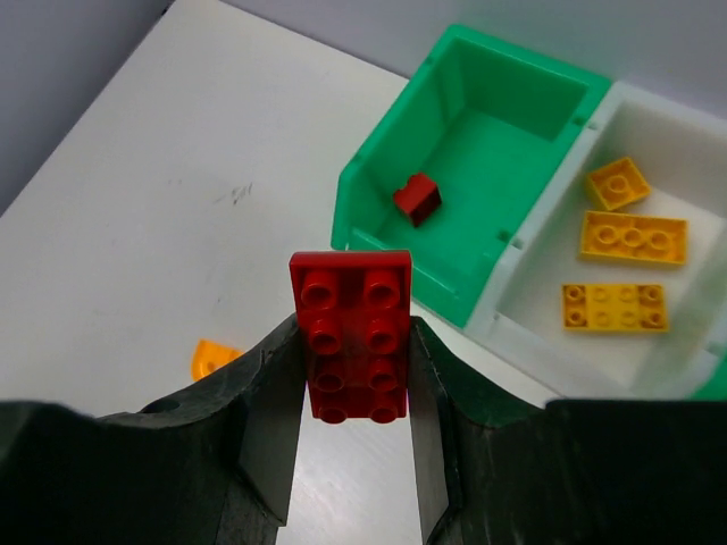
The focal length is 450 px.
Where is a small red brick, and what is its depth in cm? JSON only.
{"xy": [417, 199], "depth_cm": 33.9}
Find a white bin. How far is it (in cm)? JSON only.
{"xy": [693, 324], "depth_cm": 25.5}
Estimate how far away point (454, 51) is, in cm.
32.4
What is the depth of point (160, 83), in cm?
49.2
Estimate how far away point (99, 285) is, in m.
0.430
